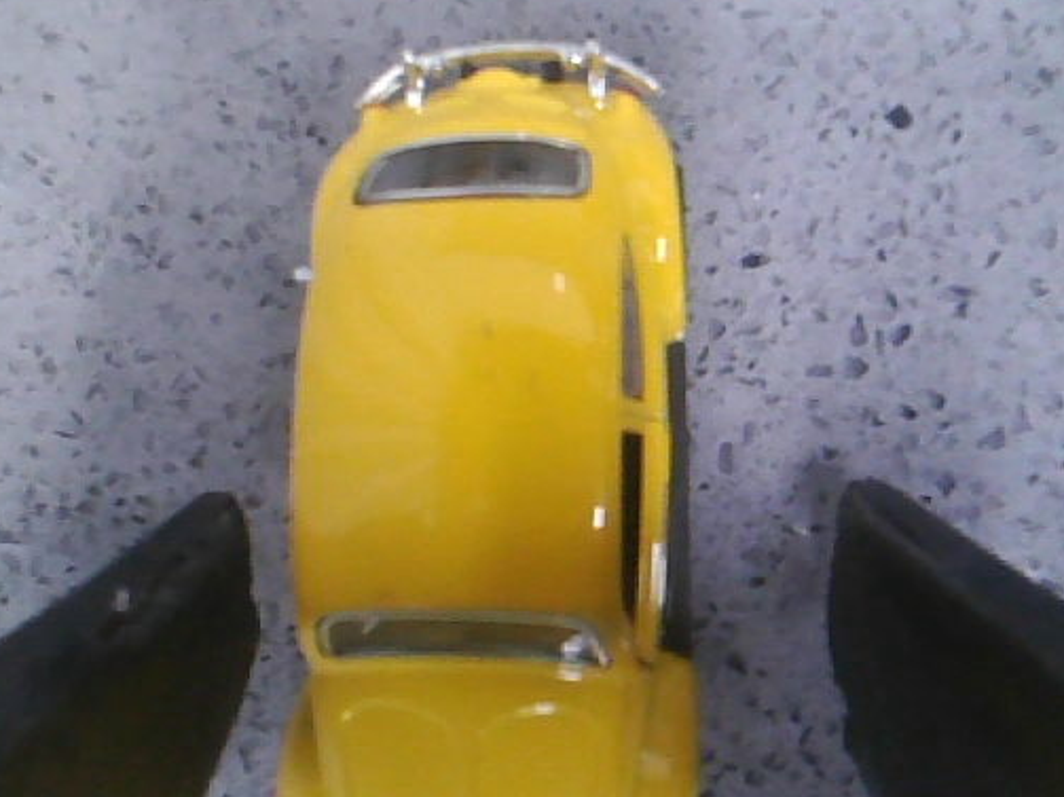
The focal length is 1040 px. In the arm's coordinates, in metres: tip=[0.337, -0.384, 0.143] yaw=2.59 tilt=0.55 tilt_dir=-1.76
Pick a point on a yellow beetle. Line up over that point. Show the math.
Yellow beetle: at (496, 715)
Where the gripper would land: (528, 611)
Error right in the picture ≈ -0.001 m
Error up in the picture ≈ -0.008 m
Picture right, in the arm's axes = (cos(yaw), sin(yaw)) = (cos(2.59), sin(2.59)) = (-0.852, 0.524)
Picture up, in the arm's axes = (-sin(yaw), cos(yaw)) = (-0.524, -0.852)
Move = error right × picture right + error up × picture up = -0.001 × (-0.852, 0.524) + (-0.008) × (-0.524, -0.852) = (0.005, 0.006) m
Target = tip + move = (0.337, -0.384) + (0.005, 0.006) = (0.342, -0.378) m
Length of the move = √(0.005² + 0.006²) = 0.008 m
Lined up to begin with (within 0.02 m)? 0.008 < 0.02, so yes
